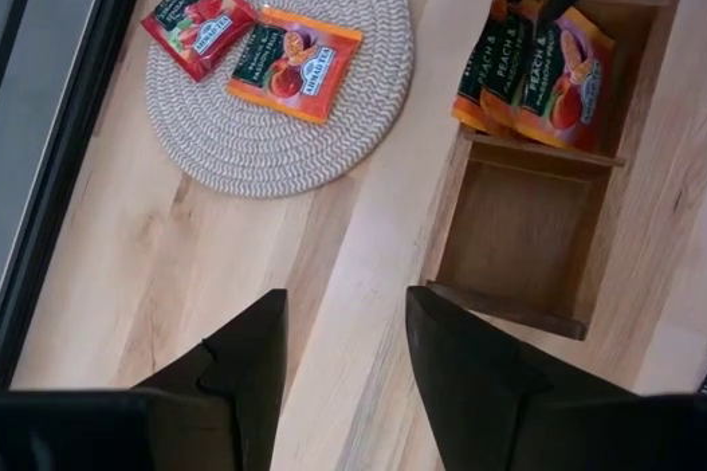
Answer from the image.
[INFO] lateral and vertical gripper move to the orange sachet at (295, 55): 2.0 centimeters left and 6.8 centimeters up
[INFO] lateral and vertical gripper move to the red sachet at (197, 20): 9.1 centimeters left and 9.3 centimeters up
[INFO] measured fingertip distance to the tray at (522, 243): 17.3 centimeters
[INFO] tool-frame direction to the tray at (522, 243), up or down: down
